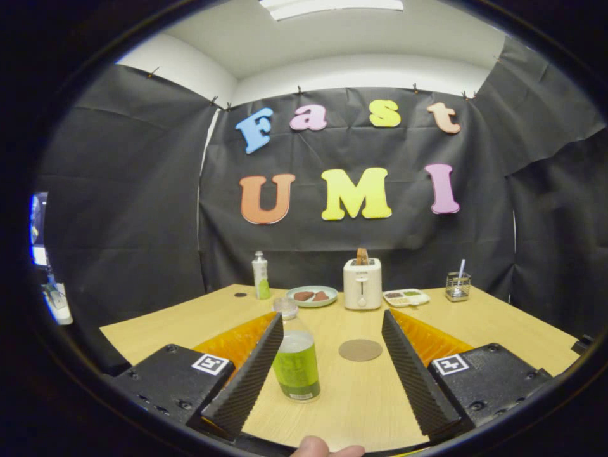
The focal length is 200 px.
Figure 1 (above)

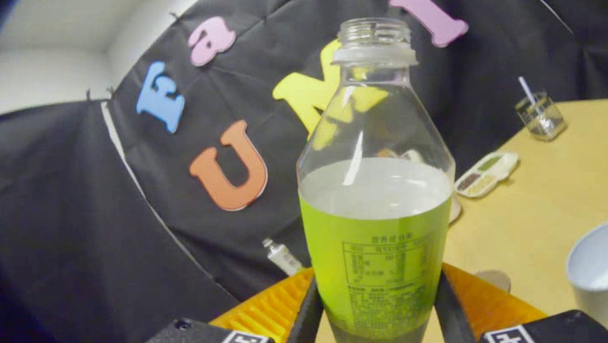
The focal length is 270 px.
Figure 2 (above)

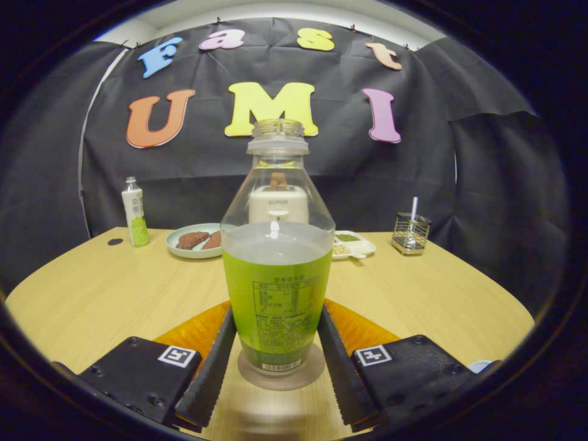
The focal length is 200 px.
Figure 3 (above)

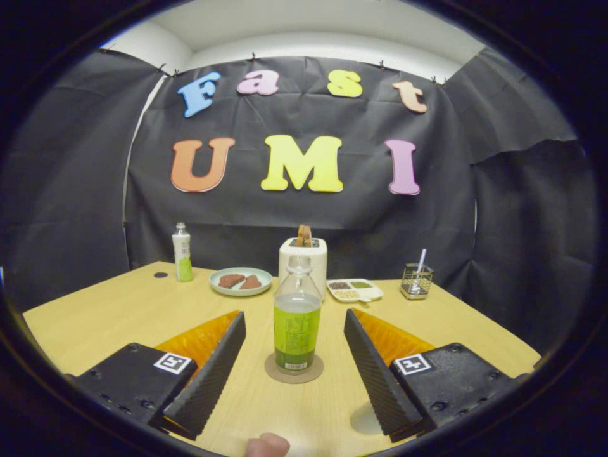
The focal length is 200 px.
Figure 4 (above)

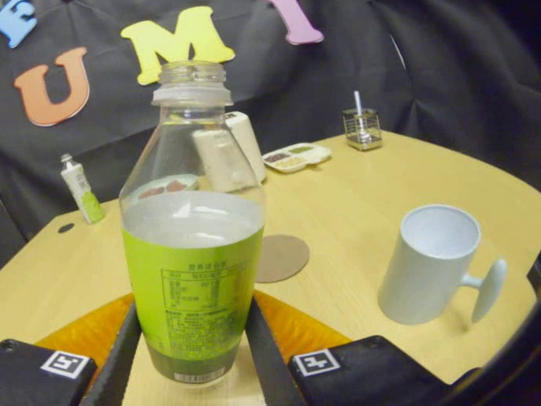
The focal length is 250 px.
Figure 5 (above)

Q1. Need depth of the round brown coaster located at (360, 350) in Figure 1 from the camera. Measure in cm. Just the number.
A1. 34.2

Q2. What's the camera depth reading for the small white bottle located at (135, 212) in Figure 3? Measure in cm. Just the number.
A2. 39.3

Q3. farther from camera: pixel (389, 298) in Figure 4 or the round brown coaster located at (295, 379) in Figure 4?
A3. pixel (389, 298) in Figure 4

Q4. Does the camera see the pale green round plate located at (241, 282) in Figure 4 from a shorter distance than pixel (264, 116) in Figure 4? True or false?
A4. True.

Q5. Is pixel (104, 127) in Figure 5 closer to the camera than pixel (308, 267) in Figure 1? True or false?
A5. True.

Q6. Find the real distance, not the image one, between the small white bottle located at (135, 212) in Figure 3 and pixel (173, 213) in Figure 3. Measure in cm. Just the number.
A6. 22.6

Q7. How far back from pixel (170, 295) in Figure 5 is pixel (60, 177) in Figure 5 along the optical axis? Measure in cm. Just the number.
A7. 55.2

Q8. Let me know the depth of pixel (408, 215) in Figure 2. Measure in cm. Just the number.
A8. 8.6

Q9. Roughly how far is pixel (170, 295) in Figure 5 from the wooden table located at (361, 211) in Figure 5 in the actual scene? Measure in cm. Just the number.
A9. 35.6

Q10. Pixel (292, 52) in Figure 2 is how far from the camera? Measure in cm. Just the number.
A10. 85.6

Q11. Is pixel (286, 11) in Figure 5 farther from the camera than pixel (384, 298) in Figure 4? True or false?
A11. True.

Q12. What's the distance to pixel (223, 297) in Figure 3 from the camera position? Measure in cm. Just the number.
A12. 27.4

